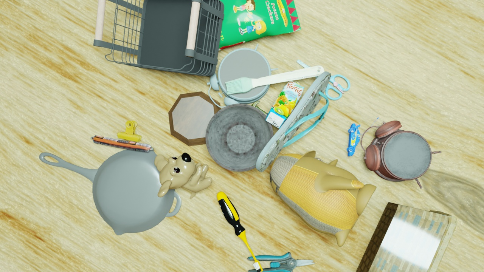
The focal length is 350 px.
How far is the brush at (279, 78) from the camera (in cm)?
75.5
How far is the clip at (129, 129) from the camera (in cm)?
79.8
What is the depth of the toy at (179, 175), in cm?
75.8
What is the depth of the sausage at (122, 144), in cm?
80.0
